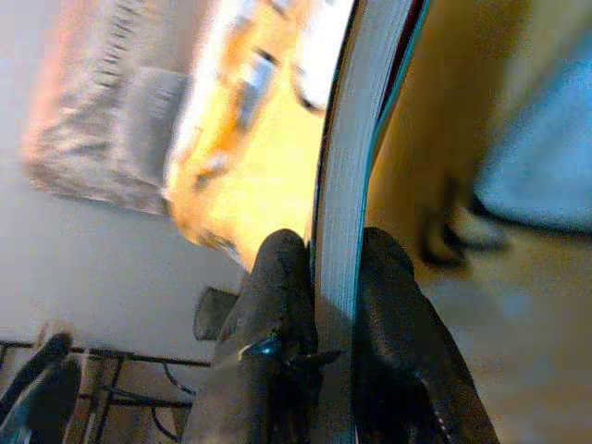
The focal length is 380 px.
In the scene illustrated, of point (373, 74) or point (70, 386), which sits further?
point (70, 386)

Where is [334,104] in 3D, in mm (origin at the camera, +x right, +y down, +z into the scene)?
(7, -21, 67)

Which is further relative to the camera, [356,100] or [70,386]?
[70,386]

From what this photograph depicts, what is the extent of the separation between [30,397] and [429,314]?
0.250m

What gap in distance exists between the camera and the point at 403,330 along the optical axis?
6.1 cm

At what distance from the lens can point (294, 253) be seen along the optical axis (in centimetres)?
7.7

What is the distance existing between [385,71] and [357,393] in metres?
0.057

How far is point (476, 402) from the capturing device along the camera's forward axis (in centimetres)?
5.5

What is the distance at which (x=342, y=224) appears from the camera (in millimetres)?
69

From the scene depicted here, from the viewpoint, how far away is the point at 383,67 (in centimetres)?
6.6

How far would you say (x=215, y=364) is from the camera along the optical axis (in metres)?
0.062

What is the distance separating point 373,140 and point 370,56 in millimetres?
15

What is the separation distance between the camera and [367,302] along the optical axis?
0.066 meters

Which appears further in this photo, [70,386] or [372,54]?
[70,386]

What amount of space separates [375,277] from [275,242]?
0.023m

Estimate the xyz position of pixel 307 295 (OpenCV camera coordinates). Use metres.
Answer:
(0.002, 0.014, 0.068)

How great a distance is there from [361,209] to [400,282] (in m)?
0.015

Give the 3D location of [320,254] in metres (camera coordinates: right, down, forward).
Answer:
(0.005, 0.006, 0.069)

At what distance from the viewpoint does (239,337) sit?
61mm

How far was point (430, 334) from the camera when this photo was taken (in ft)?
0.200
